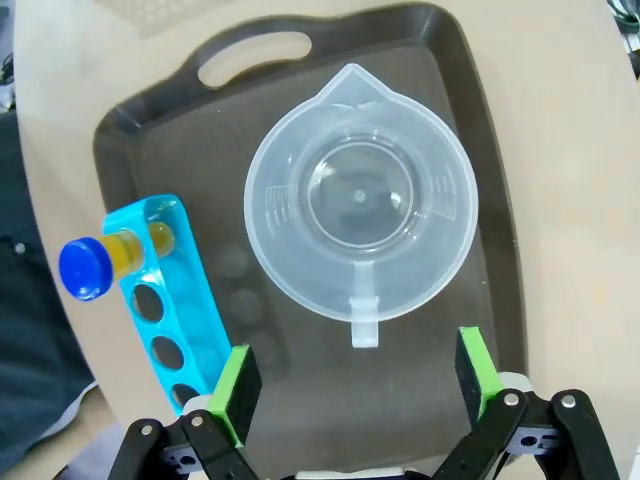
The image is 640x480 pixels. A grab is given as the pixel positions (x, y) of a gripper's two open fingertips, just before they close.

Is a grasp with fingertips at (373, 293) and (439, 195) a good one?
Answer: No

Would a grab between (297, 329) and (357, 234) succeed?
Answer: Yes

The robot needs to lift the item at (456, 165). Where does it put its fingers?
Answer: [[385, 172], [437, 83]]

